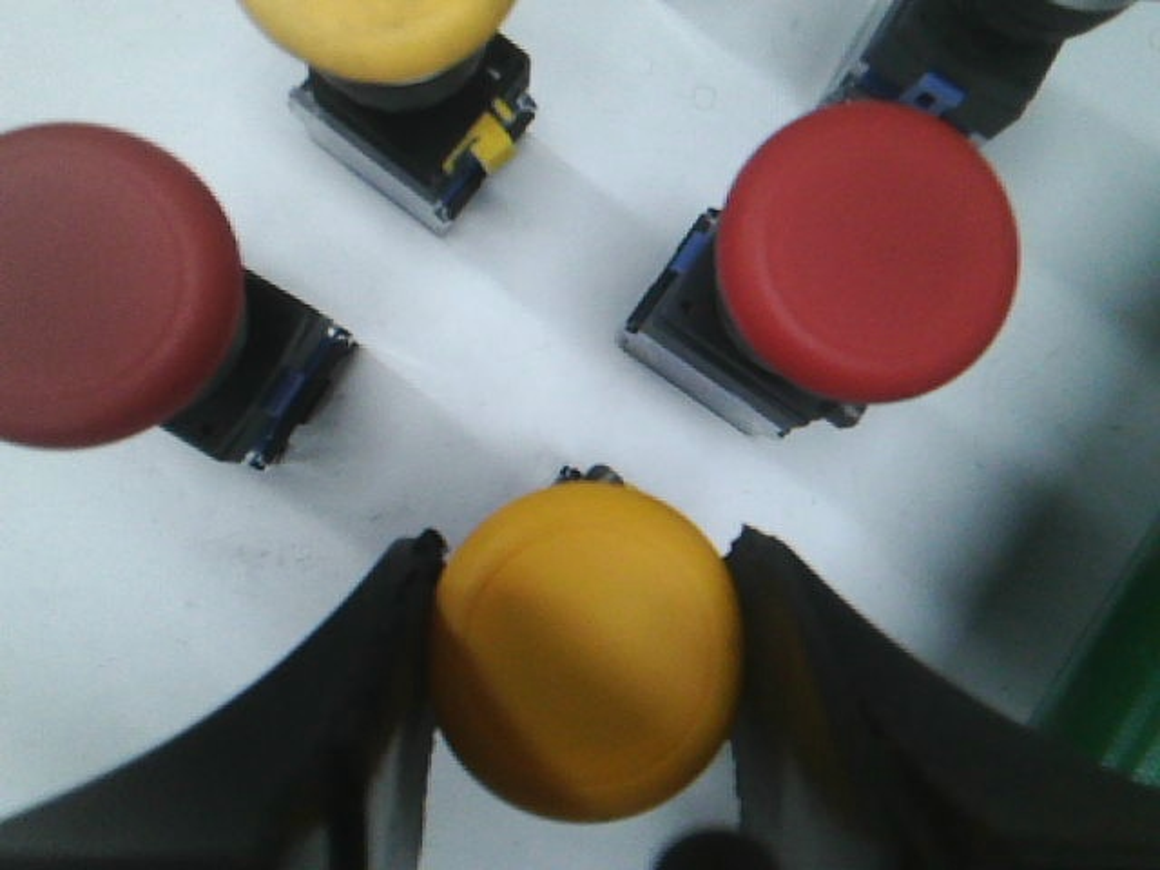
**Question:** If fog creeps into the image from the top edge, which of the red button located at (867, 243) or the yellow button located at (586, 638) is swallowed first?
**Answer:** The red button.

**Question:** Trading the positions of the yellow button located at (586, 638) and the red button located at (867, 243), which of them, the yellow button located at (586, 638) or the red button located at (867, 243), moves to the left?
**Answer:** The red button.

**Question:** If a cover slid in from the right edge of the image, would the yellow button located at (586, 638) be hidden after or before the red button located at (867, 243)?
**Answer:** After.

